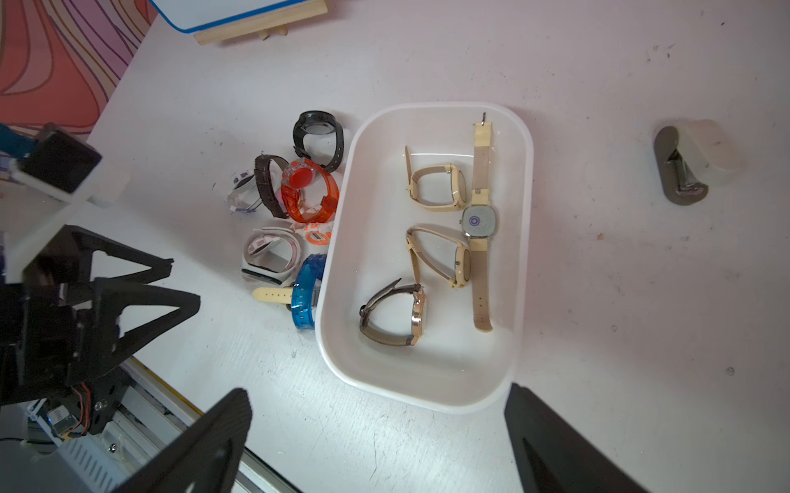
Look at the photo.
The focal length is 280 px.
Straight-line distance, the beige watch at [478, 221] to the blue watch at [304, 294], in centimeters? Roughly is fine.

19

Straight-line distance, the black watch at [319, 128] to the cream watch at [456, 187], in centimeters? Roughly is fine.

20

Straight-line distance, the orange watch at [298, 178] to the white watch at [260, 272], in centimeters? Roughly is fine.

11

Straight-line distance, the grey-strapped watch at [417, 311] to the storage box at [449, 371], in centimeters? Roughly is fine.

6

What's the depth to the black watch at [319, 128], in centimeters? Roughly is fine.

36

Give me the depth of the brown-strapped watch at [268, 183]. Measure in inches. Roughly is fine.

12

